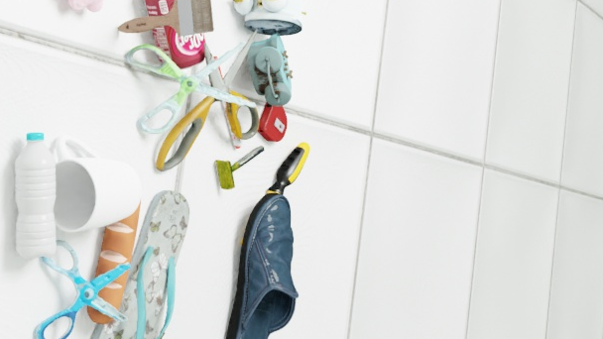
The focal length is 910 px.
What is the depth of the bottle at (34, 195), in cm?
99.1
